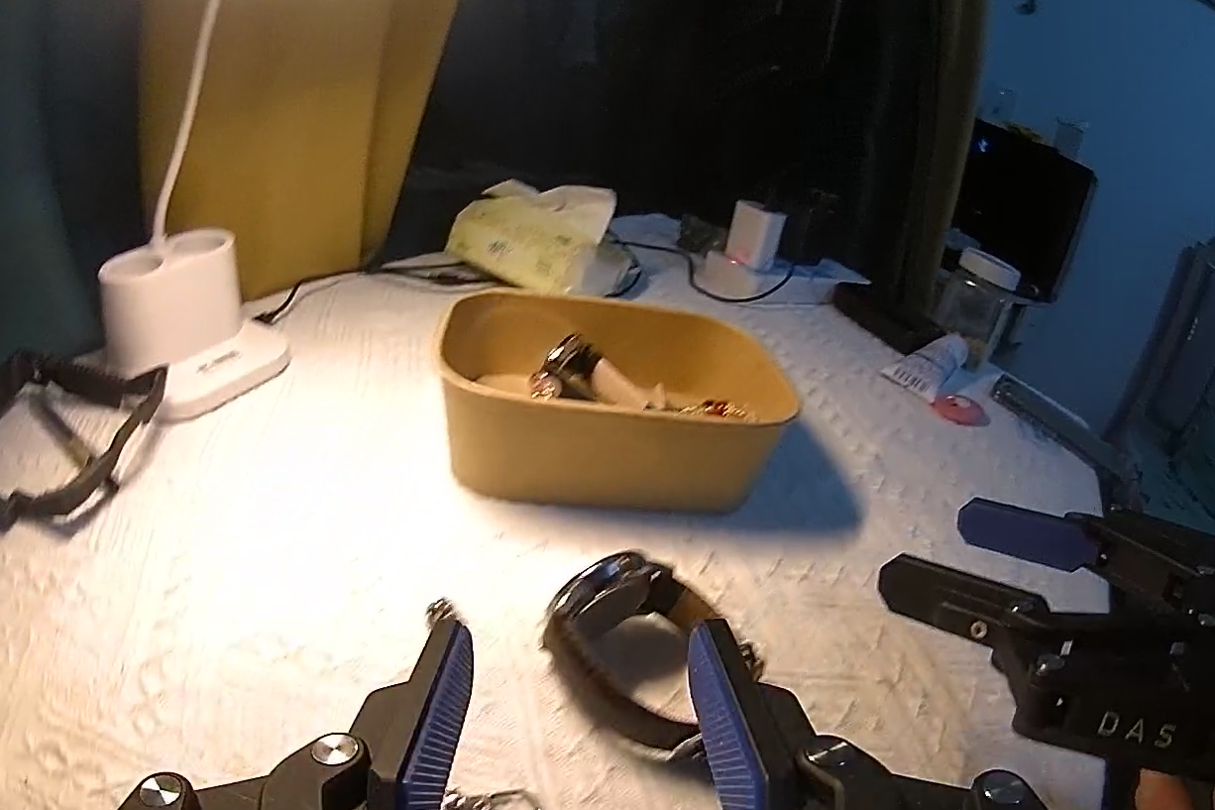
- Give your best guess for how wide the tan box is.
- roughly 14.1 cm
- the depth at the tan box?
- roughly 24.4 cm
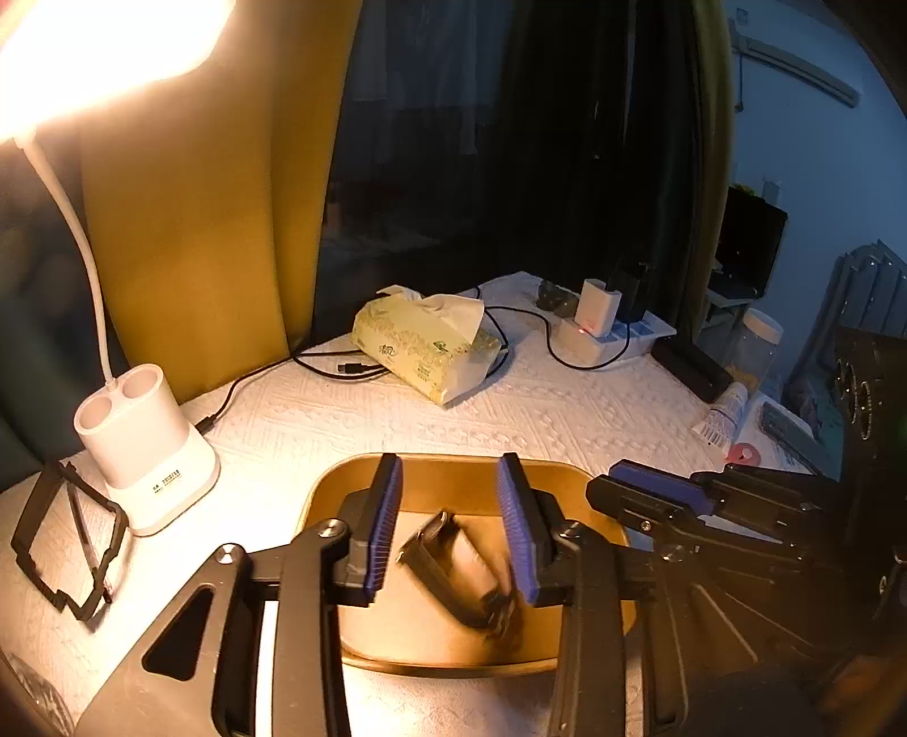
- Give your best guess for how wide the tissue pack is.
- roughly 12.1 cm
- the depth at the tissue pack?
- roughly 29.2 cm
